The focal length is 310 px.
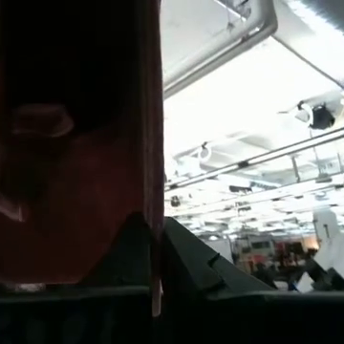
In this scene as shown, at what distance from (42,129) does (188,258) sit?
0.100m

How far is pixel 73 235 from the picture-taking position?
5.85 inches

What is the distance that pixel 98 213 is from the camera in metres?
0.147

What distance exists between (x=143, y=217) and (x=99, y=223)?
0.056 meters

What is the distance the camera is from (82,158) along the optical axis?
0.490ft

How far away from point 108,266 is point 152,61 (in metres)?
0.053

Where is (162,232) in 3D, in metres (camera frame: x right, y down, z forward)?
(-0.003, 0.018, 0.090)

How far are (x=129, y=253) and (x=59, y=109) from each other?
0.091m

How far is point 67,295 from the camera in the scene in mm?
34

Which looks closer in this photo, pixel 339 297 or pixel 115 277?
pixel 339 297

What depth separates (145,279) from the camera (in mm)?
63

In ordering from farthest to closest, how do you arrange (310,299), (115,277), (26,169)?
(26,169), (115,277), (310,299)

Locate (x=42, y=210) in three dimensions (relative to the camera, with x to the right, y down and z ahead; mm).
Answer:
(-66, 20, 150)

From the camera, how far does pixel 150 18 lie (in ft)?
0.263

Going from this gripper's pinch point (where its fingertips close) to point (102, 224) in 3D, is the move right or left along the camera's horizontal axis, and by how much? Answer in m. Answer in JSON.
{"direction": "left", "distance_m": 0.028}

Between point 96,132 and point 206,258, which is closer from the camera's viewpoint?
point 206,258

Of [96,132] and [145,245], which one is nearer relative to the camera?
[145,245]

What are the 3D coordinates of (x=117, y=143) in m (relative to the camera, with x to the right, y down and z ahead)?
(-0.026, -0.013, 0.146)

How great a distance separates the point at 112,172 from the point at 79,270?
0.051 metres

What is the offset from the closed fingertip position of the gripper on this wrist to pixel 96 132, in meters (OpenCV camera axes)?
(-0.032, -0.040, 0.039)

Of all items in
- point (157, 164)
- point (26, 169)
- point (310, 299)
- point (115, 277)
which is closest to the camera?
point (310, 299)

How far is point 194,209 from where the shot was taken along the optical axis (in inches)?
182.80

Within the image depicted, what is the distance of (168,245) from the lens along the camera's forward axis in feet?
0.276

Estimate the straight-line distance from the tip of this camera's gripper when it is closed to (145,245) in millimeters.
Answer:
31

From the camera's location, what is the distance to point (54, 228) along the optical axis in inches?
5.88

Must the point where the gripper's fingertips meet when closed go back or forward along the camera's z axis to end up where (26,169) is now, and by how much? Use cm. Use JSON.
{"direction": "forward", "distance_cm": 3.4}

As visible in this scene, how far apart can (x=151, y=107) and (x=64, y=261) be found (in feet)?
0.328
